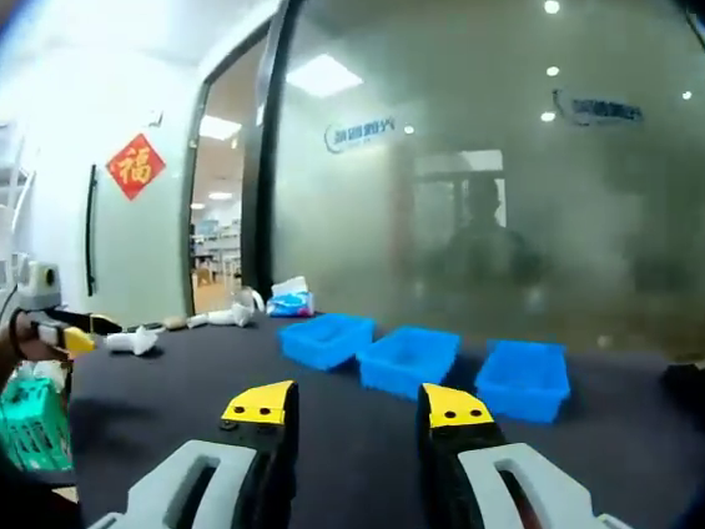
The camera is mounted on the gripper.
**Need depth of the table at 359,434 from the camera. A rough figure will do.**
From the viewpoint of this photo, the table at 359,434 is 254 mm away.

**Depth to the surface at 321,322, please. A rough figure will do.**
Seen from the camera, the surface at 321,322 lies at a depth of 549 mm.

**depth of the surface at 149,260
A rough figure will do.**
In this image, the depth of the surface at 149,260 is roughly 1318 mm.

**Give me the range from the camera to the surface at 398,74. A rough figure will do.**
The depth of the surface at 398,74 is 582 mm.

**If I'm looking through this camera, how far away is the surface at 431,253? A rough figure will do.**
From the lens, the surface at 431,253 is about 587 mm away.

